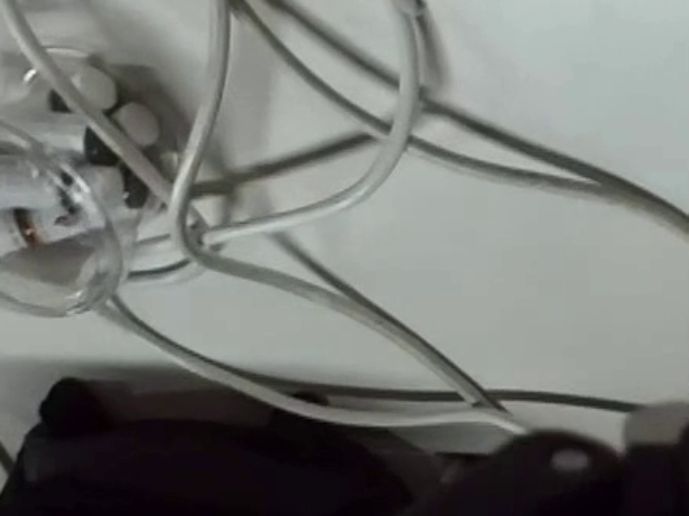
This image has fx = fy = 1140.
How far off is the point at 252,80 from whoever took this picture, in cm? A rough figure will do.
55
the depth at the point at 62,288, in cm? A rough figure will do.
59
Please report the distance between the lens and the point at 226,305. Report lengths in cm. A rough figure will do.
66
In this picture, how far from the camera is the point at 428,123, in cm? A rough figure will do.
53
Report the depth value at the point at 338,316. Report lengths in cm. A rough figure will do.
63
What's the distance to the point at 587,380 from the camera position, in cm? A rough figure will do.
59
